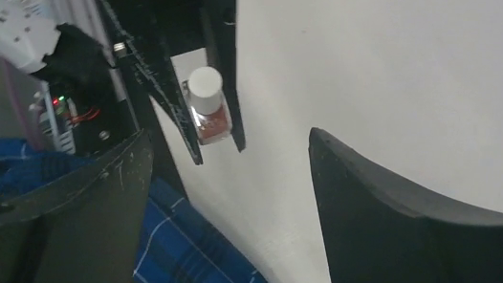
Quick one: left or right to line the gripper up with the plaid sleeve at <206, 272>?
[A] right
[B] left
[B]
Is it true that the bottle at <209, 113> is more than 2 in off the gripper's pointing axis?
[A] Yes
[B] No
[B]
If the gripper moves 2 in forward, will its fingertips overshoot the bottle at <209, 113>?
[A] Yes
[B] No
[A]
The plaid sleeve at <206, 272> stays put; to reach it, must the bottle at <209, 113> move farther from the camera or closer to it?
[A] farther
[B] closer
[A]
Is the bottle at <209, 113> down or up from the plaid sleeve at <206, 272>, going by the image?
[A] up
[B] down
[A]
